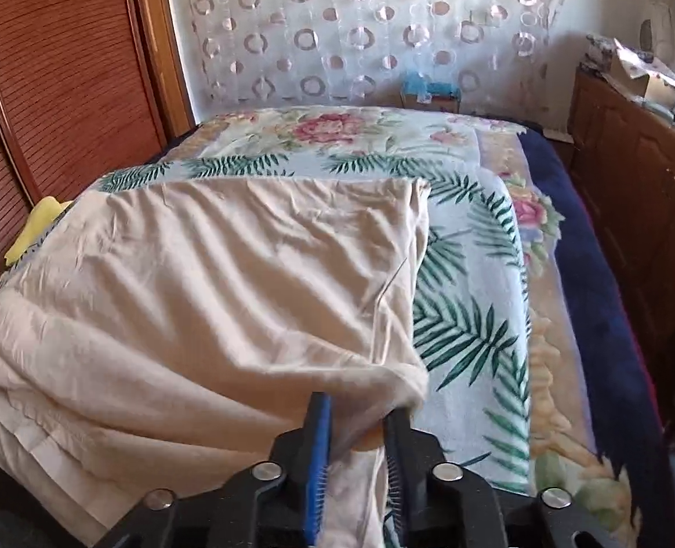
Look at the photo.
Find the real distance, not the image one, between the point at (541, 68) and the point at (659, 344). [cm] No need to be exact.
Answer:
156
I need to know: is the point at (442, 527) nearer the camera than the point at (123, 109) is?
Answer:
Yes
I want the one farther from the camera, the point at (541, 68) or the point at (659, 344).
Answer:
point at (541, 68)
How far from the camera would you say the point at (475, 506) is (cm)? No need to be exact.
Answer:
6
